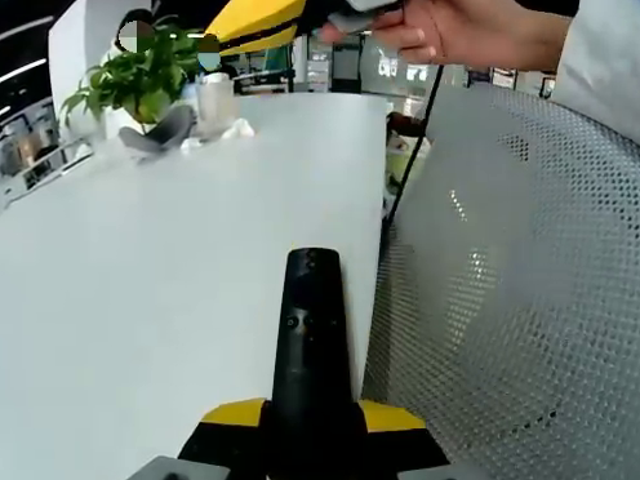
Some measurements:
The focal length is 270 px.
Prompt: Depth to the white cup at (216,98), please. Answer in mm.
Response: The depth is 489 mm.

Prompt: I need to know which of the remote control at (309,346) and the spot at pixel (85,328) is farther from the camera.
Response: The spot at pixel (85,328) is the farther one.

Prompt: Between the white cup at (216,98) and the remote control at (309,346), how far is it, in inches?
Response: Roughly 21.8 in.

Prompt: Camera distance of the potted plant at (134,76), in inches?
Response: Depth: 15.9 in.

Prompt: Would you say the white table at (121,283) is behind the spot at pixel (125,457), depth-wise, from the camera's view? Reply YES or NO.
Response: YES

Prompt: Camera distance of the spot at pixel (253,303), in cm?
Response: Somewhere near 17.3 cm.

